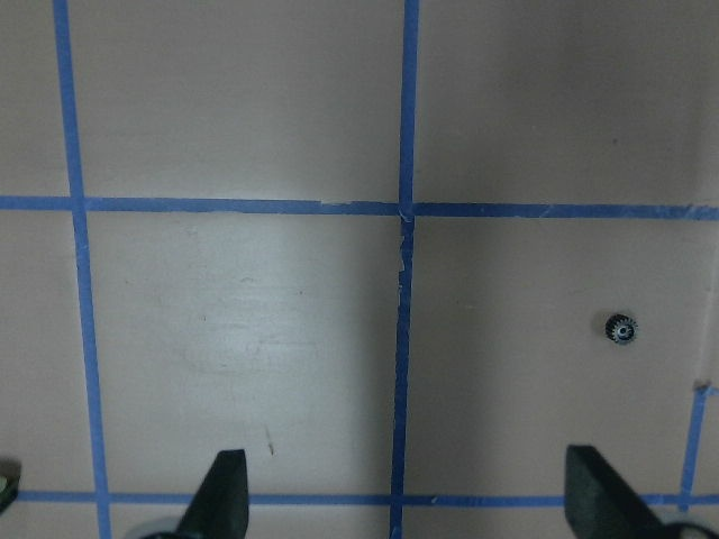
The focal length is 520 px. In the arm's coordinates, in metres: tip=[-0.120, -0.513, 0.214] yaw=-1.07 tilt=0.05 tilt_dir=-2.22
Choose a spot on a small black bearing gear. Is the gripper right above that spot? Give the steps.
Small black bearing gear: pixel (620, 328)
Going straight down, the gripper lands at: (373, 295)
Error right in the image ~ 0.190 m
Error up in the image ~ -0.031 m
Image right, in the arm's axes = (cos(yaw), sin(yaw)) = (cos(-1.07), sin(-1.07)) = (0.480, -0.877)
Image up, in the arm's axes = (-sin(yaw), cos(yaw)) = (0.877, 0.480)
Move = error right * image right + error up * image up = 0.190 * (0.480, -0.877) + (-0.031) * (0.877, 0.480) = (0.064, -0.182) m
Target = tip + move = (-0.120, -0.513) + (0.064, -0.182) = (-0.056, -0.695) m
Length of the move = sqrt(0.064**2 + (-0.182)**2) = 0.193 m
Lined up (within 0.02 m)? 0.193 >= 0.02, so no
